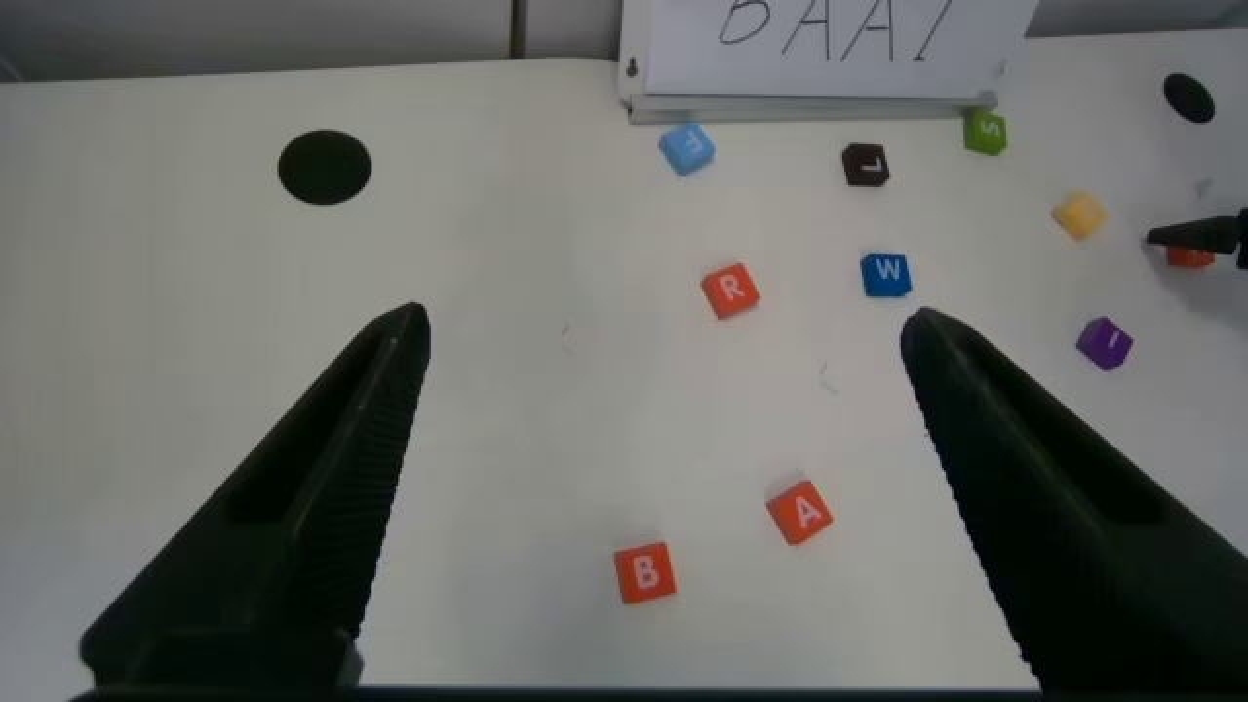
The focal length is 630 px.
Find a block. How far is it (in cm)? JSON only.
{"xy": [644, 564], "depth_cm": 36.5}
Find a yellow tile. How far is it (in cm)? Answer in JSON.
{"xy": [1081, 215], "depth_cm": 52.0}
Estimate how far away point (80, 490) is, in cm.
33.5
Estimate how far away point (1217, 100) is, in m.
0.63
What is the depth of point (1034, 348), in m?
0.49
